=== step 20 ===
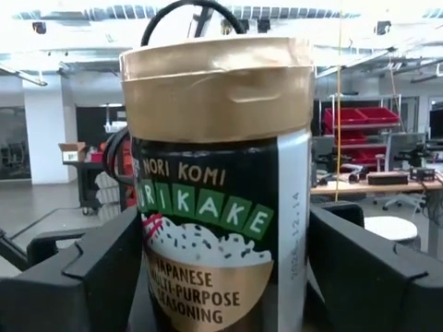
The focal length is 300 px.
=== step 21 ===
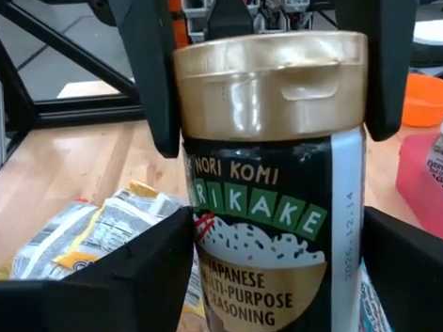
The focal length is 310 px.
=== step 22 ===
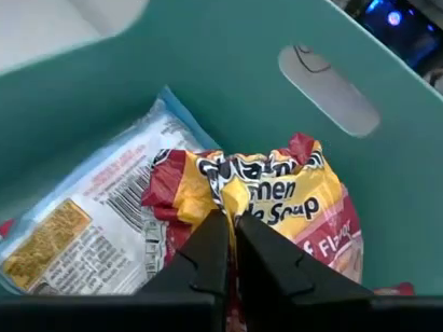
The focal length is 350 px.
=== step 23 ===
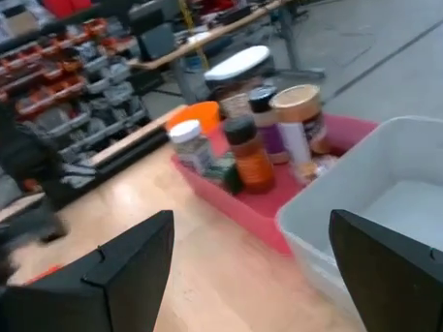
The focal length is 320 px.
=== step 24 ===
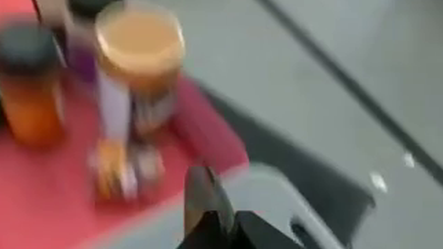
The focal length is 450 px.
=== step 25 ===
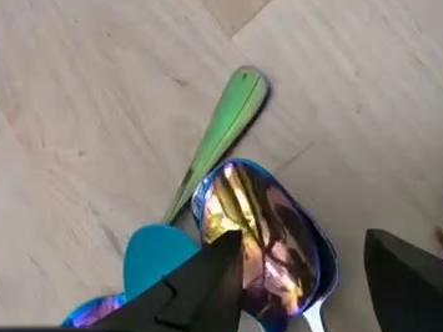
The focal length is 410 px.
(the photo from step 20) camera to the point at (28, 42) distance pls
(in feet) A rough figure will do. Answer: ~13 ft
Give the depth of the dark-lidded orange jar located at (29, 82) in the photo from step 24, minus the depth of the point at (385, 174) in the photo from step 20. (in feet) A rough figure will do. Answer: -7 ft
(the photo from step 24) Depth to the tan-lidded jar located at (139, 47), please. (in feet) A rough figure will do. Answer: ~1 ft
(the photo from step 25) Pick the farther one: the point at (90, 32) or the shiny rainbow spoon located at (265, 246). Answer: The point at (90, 32)
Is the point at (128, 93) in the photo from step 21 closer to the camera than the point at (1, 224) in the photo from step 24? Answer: No
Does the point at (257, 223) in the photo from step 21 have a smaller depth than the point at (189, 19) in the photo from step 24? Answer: Yes
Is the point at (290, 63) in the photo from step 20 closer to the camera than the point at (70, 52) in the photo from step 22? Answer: Yes
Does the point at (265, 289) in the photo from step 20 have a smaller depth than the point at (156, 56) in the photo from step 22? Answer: Yes
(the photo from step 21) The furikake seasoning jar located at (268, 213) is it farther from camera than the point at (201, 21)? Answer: No
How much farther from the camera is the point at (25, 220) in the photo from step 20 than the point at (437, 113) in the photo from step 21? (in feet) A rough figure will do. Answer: 10 ft
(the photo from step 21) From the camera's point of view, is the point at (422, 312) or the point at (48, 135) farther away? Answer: The point at (48, 135)
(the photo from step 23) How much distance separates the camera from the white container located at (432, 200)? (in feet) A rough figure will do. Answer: ~1 ft
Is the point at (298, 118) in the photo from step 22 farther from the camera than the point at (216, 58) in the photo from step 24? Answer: No
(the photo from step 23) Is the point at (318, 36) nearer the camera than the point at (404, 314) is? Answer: No
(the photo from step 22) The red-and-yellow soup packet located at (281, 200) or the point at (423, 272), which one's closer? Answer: The red-and-yellow soup packet located at (281, 200)
